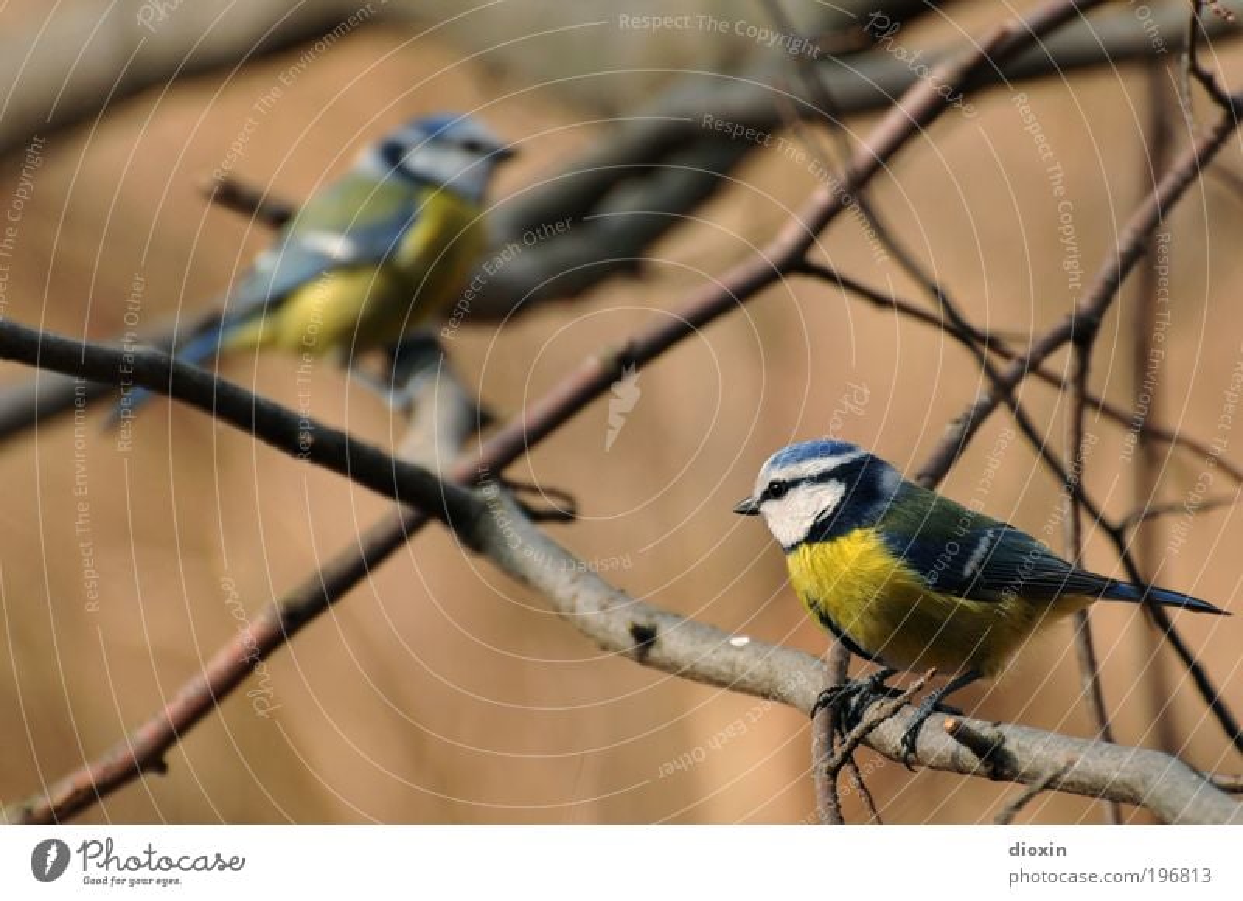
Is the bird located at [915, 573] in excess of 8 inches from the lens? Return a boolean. True
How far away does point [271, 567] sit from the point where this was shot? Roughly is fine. 48 centimeters
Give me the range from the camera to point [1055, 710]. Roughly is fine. 45 centimeters
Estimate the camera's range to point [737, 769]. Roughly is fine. 45 centimeters
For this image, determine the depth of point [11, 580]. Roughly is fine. 47 centimeters
